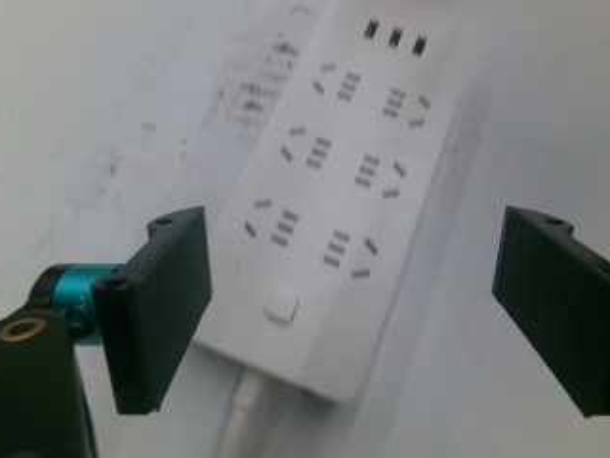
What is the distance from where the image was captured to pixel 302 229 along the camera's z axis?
189mm

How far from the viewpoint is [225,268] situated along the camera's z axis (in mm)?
183

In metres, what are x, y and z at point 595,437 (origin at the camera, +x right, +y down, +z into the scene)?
(0.136, 0.098, 0.189)

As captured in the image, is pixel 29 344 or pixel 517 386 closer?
pixel 29 344

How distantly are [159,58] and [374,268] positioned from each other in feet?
0.602

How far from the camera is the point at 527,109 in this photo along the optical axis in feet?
0.802

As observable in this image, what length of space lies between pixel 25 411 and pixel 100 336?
29mm

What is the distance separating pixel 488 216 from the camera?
0.223 meters

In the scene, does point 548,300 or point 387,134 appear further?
point 387,134

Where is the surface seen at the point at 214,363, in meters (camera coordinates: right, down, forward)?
(-0.043, 0.064, 0.197)

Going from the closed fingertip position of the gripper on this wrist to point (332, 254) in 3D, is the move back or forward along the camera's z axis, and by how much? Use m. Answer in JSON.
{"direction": "forward", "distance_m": 0.073}

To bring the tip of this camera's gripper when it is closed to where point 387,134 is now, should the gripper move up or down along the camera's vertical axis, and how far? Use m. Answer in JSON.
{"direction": "up", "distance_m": 0.055}

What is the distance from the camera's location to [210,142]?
0.771 feet

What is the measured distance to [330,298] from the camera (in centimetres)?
17.9

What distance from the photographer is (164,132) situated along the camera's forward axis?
23.7cm

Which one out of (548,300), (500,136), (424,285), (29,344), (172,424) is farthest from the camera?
(500,136)

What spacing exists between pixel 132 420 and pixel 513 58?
294 mm

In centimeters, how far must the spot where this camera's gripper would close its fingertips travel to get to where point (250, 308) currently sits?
7.8

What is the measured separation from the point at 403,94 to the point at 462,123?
50 mm

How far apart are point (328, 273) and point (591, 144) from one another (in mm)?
182

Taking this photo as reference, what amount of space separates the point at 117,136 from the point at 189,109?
0.141ft

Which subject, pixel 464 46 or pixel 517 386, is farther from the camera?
pixel 464 46

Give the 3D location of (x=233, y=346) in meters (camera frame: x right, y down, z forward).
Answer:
(-0.029, 0.049, 0.172)

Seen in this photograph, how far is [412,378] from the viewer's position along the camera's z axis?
0.642 feet

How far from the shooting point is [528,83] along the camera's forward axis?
250 millimetres

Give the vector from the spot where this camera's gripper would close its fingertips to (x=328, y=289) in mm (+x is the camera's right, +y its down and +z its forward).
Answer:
(-2, 19, 68)

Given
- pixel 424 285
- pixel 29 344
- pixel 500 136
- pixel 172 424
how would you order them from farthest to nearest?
pixel 500 136
pixel 424 285
pixel 172 424
pixel 29 344
